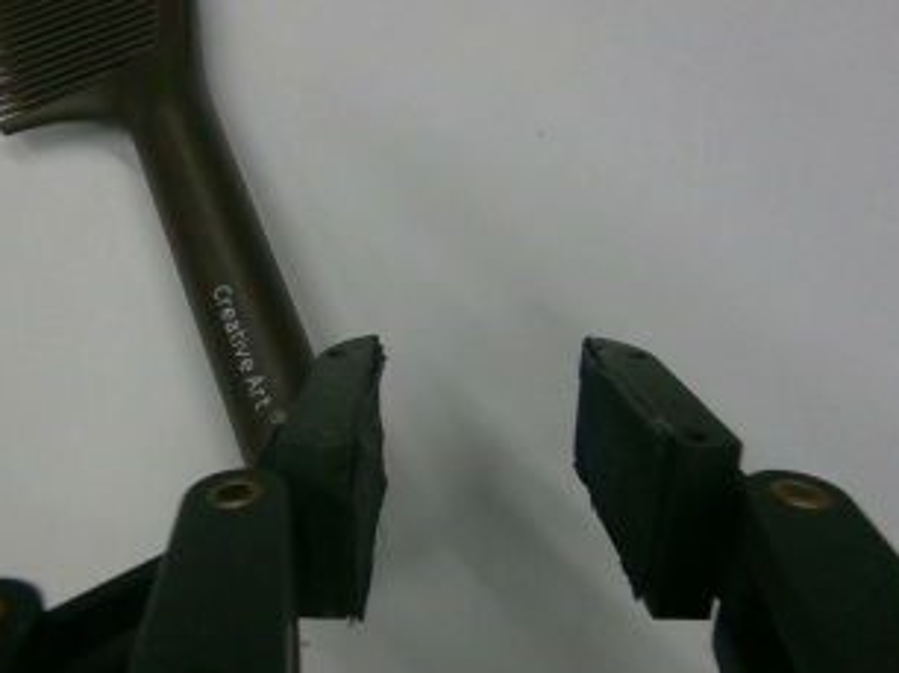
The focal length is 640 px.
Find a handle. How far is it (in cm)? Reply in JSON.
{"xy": [257, 348], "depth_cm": 10.8}
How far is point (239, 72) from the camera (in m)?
0.155
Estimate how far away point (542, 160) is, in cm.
15.5
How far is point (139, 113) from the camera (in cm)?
13.8
